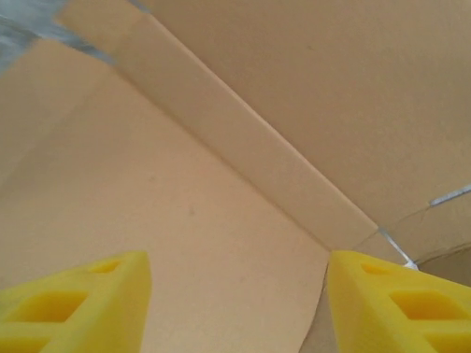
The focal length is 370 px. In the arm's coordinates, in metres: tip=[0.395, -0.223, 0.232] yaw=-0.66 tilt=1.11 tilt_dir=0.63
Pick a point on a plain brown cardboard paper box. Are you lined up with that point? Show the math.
Plain brown cardboard paper box: pixel (329, 53)
Going straight down, the gripper lands at: (86, 333)
Offset right in the picture: about 0.101 m
Offset up in the picture: about 0.171 m
Picture right, in the arm's axes = (cos(yaw), sin(yaw)) = (cos(-0.66), sin(-0.66)) = (0.790, -0.613)
Picture up, in the arm's axes = (-sin(yaw), cos(yaw)) = (0.613, 0.790)
Move = offset right * picture right + offset up * picture up = 0.101 * (0.790, -0.613) + 0.171 * (0.613, 0.790) = (0.185, 0.073) m
New position = tip + move = (0.395, -0.223) + (0.185, 0.073) = (0.580, -0.150) m
Length of the move = sqrt(0.185^2 + 0.073^2) = 0.199 m
Lined up (within 0.02 m)? 0.199 >= 0.02, so no
